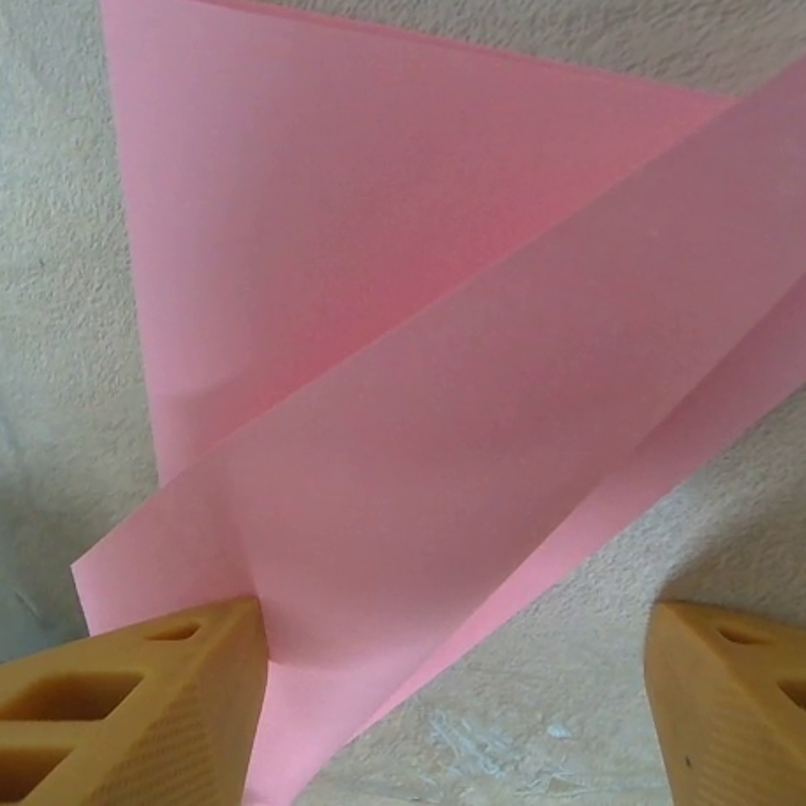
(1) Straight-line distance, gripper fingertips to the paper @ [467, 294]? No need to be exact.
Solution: Looks like 48 millimeters.
